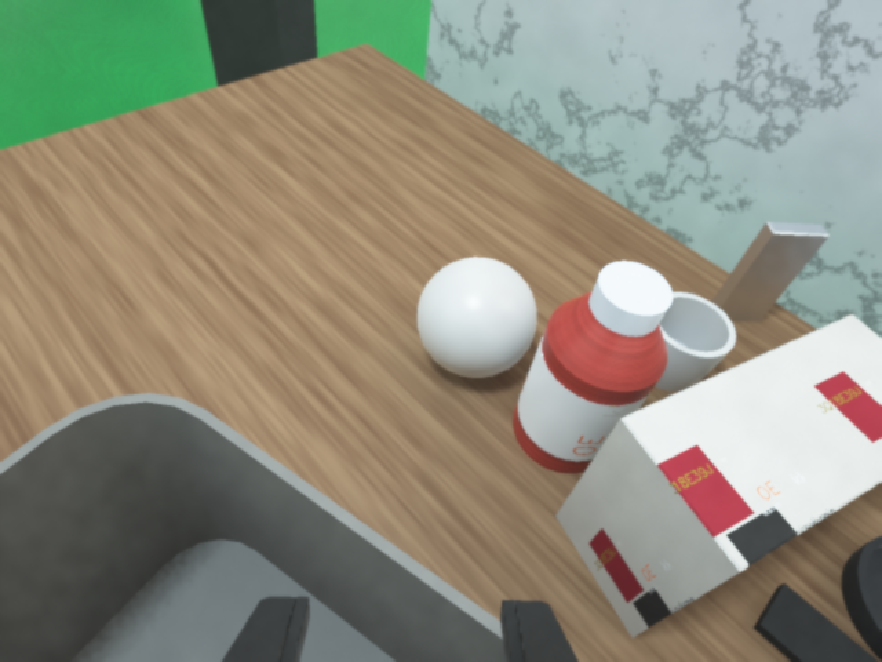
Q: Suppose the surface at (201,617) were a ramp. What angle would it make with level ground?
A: 0°
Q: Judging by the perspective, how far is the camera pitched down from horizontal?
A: 50°
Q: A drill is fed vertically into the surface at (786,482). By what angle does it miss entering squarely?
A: 0°
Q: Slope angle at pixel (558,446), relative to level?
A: 90°
